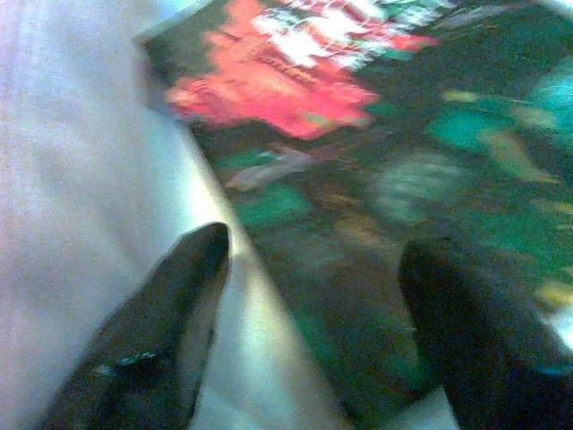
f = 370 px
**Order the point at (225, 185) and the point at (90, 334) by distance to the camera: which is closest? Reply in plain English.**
I'd say the point at (90, 334).

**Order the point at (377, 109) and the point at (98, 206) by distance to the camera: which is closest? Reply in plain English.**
I'd say the point at (98, 206).

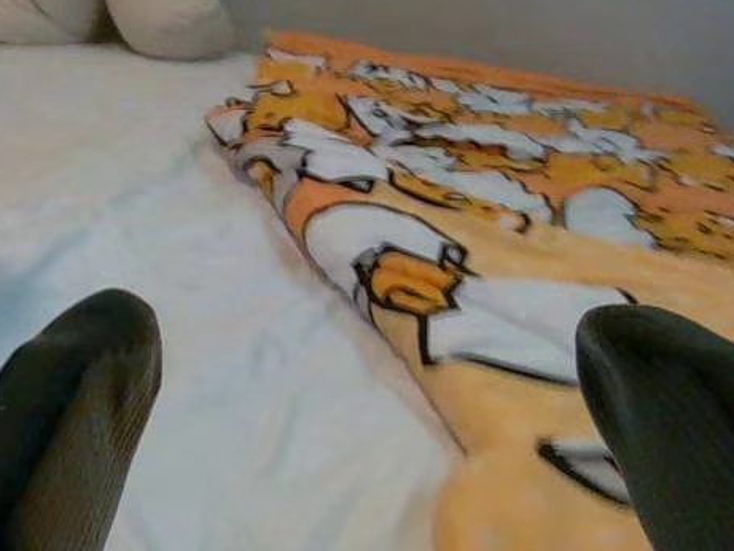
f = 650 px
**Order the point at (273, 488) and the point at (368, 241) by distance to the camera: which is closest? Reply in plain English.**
I'd say the point at (273, 488).

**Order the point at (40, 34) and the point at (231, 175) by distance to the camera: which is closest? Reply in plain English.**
I'd say the point at (231, 175).

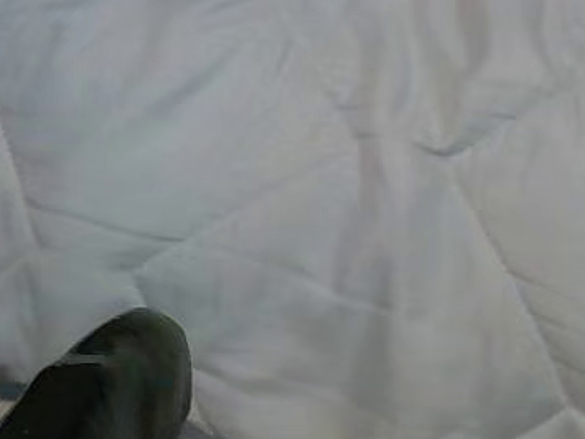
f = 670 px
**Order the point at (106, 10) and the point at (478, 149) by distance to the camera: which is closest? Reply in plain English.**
I'd say the point at (478, 149).

